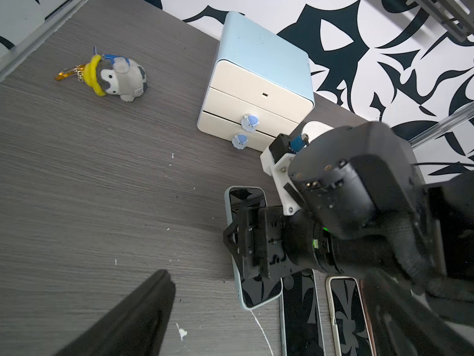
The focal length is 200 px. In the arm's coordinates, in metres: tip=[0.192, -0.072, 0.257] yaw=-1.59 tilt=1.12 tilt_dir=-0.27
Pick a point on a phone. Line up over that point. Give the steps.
Phone: at (303, 342)
Going straight down, the gripper lands at: (182, 302)
Offset right in the image ≈ 0.188 m
Offset up in the image ≈ -0.048 m
Image right, in the arm's axes = (cos(yaw), sin(yaw)) = (cos(-1.59), sin(-1.59)) = (-0.019, -1.000)
Image up, in the arm's axes = (-sin(yaw), cos(yaw)) = (1.000, -0.019)
Move = offset right × image right + offset up × image up = 0.188 × (-0.019, -1.000) + (-0.048) × (1.000, -0.019) = (-0.052, -0.187) m
New position = tip + move = (0.192, -0.072) + (-0.052, -0.187) = (0.140, -0.259) m
Distance to move = √((-0.052)² + (-0.187)²) = 0.194 m
Lined up to begin with (within 0.02 m)? 0.194 ≥ 0.02, so no
